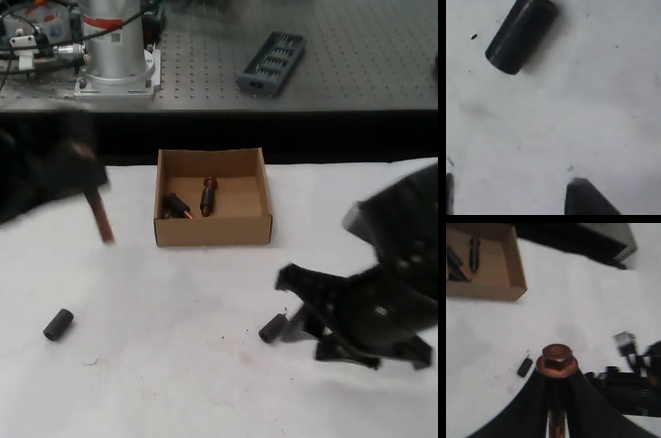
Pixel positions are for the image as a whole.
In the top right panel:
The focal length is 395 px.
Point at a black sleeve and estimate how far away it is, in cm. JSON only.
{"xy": [521, 31], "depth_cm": 18.2}
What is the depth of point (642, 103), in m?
0.169
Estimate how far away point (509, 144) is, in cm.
20.1
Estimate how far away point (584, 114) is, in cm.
18.1
